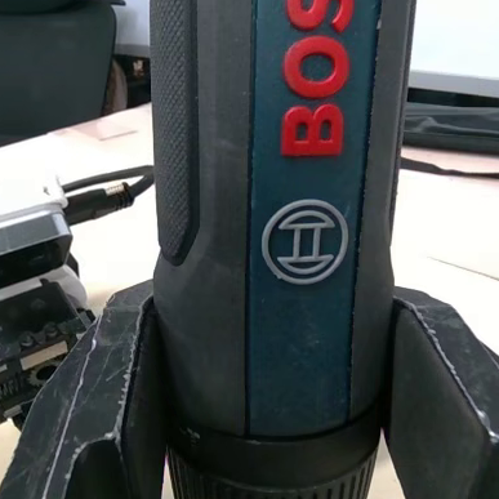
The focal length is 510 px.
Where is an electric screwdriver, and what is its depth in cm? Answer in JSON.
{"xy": [280, 31], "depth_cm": 6.0}
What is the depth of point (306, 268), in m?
0.066
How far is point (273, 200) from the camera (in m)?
0.064
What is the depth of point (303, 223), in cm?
6.5
